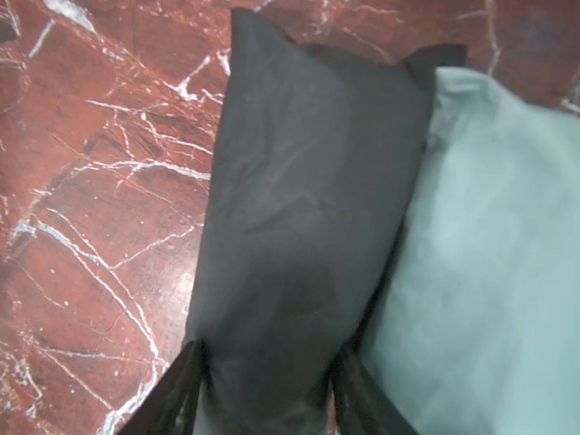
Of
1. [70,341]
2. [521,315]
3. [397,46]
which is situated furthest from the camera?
[70,341]

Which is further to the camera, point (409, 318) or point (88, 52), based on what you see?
point (88, 52)

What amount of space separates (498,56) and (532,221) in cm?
6.8

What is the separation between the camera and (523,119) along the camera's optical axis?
7.0 centimetres

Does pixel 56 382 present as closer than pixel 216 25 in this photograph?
No

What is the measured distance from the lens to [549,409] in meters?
0.075

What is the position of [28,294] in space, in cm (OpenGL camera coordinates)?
(-14.8, -4.1, -12.5)

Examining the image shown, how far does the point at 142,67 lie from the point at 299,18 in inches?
2.96

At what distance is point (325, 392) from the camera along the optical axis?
0.092 metres

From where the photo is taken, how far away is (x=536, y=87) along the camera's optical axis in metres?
0.103

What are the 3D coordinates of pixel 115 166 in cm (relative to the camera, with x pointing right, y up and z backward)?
(-8.8, 2.4, -11.4)

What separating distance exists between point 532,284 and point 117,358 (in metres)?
0.176

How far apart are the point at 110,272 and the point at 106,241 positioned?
0.016 meters

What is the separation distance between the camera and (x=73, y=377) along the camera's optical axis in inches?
5.07

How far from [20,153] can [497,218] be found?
0.208 metres

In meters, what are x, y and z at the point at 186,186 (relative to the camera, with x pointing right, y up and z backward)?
(-0.050, 0.014, -0.114)

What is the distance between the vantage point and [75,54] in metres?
0.110

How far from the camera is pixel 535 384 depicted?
2.92 inches

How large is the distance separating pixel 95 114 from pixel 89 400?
0.484 feet

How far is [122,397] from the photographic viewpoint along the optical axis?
12.8 cm

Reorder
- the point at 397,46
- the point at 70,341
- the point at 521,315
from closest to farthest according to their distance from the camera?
the point at 521,315 → the point at 397,46 → the point at 70,341

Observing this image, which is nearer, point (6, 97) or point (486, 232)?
point (486, 232)

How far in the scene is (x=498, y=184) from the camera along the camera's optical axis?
0.240ft
